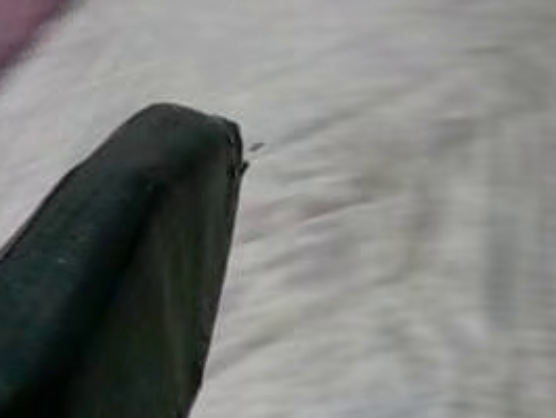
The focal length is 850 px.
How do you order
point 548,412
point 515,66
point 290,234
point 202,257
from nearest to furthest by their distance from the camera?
point 202,257 < point 548,412 < point 290,234 < point 515,66

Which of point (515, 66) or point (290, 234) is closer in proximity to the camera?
point (290, 234)

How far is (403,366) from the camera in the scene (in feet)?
1.777

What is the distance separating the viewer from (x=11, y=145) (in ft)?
2.488

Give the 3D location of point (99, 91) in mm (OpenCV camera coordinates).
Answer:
(-159, -108, 805)

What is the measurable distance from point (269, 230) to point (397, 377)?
16.1 cm

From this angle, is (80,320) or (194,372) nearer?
(80,320)

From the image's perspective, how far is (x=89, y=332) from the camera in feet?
0.223

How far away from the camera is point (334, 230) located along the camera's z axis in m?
0.638

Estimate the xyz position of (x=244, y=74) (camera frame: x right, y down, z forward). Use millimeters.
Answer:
(-31, -125, 803)

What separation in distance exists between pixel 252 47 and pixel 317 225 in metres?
0.265

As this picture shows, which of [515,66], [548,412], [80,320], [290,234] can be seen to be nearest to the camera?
[80,320]

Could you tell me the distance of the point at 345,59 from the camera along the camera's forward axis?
80.5cm

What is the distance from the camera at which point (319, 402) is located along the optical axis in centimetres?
53.1

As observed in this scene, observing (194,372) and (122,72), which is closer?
(194,372)

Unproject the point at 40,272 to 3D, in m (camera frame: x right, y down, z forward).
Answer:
(-0.018, 0.004, 0.070)

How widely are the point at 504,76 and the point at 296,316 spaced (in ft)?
1.064

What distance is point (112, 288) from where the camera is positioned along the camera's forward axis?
0.232ft

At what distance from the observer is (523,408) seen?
0.507m

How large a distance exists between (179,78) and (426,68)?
0.755ft

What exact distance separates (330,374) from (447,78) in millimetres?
335

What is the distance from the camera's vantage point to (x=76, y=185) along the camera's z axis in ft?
0.265

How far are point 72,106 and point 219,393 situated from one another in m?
0.350
